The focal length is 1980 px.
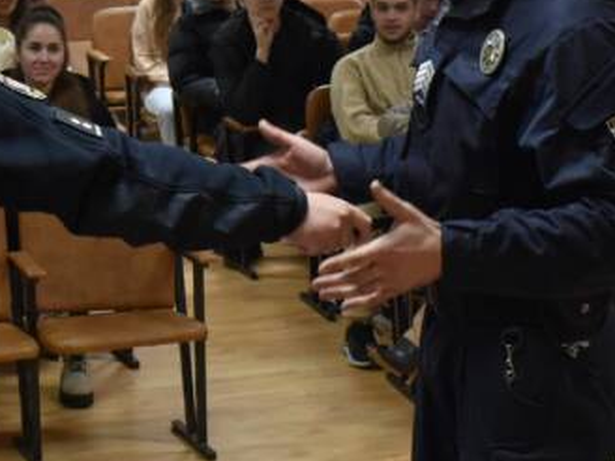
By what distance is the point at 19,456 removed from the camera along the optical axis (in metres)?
5.53

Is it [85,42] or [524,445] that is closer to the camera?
[524,445]

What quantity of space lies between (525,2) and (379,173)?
1.30ft

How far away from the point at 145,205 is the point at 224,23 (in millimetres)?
5496

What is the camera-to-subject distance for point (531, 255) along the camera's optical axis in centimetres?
277

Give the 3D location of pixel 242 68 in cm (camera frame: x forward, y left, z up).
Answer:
(766, 25, 63)

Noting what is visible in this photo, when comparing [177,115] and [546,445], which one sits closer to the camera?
[546,445]

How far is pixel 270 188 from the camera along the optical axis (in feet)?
8.74

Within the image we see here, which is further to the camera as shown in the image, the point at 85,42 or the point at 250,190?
the point at 85,42

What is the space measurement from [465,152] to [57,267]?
2.79 m

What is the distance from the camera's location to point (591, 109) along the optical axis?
2857 millimetres

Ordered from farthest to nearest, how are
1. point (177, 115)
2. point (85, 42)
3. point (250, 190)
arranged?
1. point (85, 42)
2. point (177, 115)
3. point (250, 190)

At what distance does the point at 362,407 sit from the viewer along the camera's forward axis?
19.6 feet

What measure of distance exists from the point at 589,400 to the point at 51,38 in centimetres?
379

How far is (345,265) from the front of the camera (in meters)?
2.68

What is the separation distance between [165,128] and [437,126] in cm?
561

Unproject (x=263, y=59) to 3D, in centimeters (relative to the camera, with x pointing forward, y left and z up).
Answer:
(748, 17, 65)

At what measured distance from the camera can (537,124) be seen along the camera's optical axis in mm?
2882

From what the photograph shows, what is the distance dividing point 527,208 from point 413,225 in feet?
0.93

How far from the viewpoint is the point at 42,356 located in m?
5.44

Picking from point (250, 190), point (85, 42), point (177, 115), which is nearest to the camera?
point (250, 190)

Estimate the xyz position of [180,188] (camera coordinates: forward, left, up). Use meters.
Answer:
(2.57, 0.16, 0.05)

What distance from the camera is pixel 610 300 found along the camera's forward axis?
3056 mm
